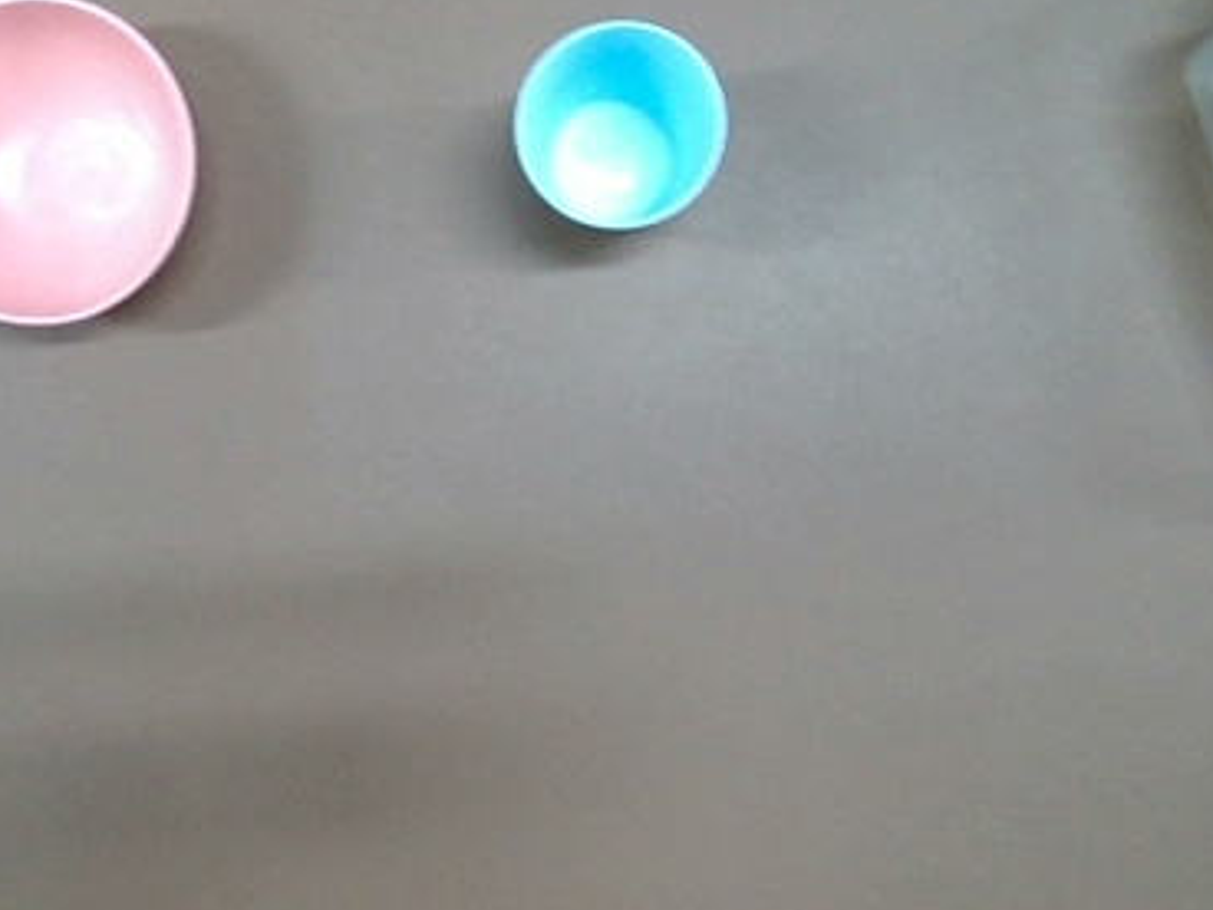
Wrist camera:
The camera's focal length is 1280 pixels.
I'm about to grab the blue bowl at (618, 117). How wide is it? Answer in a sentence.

The real width of the blue bowl at (618, 117) is roughly 84 millimeters.

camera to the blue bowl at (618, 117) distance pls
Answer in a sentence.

The depth at the blue bowl at (618, 117) is 543 millimeters.

